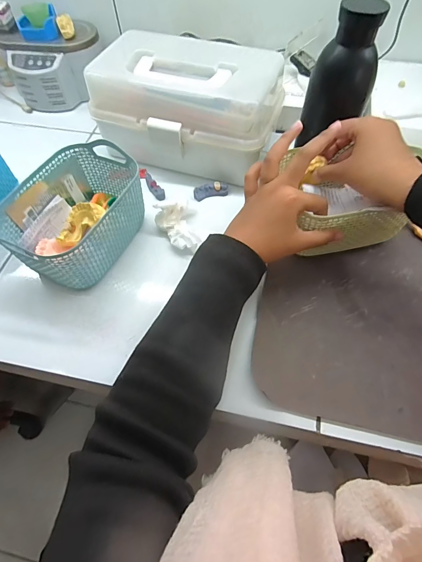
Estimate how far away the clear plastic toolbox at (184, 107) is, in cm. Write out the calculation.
Opposite edges: (84, 78), (281, 111)
True size ~ 29.0 cm
Apparent size = sqrt((281 - 84)**2 + (111 - 78)**2) = 200 px
Focal length ~ 320 px
Distance from the camera = focal length * true size / apparent size = 320 * 29.0 / 200 = 46.4 cm
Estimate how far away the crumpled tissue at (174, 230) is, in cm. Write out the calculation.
Opposite edges: (178, 201), (178, 249)
True size ~ 6.3 cm
Apparent size = 249 - 201 = 48 px
Distance from the camera = focal length * true size / apparent size = 320 * 6.3 / 48 = 42.0 cm
